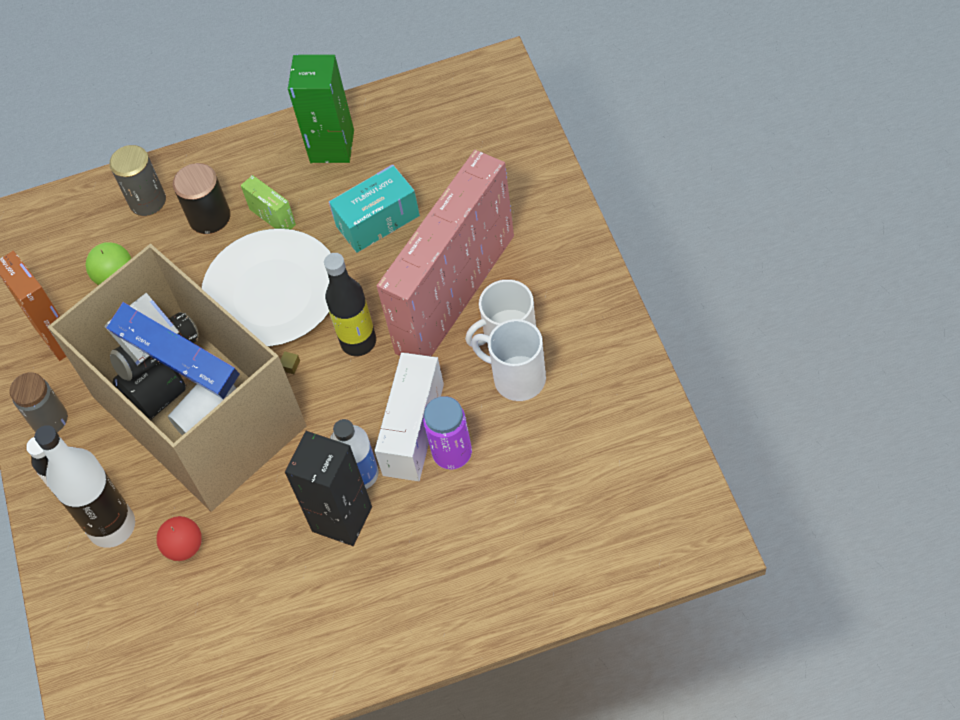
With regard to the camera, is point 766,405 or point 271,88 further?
point 271,88

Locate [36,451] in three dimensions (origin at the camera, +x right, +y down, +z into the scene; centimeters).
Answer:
(-65.7, 13.6, 223.4)

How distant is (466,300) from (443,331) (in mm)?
71

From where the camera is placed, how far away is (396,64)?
11.831 feet

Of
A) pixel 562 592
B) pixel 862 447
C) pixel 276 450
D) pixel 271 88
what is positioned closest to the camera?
pixel 562 592

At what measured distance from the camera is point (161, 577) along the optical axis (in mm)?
2267

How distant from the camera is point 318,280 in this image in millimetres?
2503

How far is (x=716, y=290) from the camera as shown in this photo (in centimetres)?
320.7

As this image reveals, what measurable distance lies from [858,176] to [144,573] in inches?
72.88

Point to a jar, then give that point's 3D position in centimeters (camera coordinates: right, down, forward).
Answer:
[447, 432], at (-4.8, 10.6, 220.9)

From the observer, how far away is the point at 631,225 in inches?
130.35

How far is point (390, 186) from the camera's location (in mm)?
2507

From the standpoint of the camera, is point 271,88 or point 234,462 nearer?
point 234,462

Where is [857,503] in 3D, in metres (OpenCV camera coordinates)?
(0.735, 0.279, 2.934)

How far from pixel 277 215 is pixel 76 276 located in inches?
14.36

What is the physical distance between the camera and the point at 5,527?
307.4cm

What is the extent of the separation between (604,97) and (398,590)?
164.2 centimetres

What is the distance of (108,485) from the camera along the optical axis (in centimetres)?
219.9
